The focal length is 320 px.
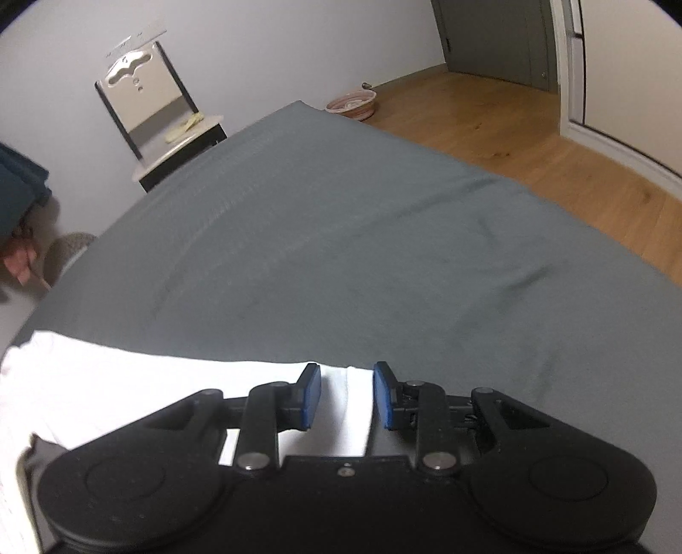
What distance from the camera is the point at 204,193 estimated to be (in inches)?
14.80

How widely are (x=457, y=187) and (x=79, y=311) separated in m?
0.479

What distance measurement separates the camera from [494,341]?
151 mm

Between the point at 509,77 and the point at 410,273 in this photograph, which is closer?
the point at 410,273

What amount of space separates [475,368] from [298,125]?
418 mm

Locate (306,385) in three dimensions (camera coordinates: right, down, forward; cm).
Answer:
(-1.4, 2.9, 10.1)

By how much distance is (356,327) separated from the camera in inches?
7.16

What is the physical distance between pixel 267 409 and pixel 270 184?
29.4cm

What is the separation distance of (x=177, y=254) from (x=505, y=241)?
305 millimetres

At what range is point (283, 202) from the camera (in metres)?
0.288

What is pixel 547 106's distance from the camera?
1163 millimetres

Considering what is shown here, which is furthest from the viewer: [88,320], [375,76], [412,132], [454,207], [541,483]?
[375,76]

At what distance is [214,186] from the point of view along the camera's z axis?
1.245 ft

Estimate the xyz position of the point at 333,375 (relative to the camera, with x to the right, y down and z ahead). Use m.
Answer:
(-0.008, 0.042, 0.162)

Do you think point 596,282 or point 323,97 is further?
point 323,97

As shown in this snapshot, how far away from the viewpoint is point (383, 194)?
24.8cm

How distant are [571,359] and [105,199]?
70.08 inches

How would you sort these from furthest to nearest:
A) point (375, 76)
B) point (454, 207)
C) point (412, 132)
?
1. point (375, 76)
2. point (412, 132)
3. point (454, 207)

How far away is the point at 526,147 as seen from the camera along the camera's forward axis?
992mm

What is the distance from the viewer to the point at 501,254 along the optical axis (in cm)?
18.2

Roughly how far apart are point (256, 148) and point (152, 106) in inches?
45.14

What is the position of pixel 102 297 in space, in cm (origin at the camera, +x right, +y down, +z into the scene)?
(-31.2, 0.3, 31.3)

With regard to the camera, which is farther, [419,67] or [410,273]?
[419,67]
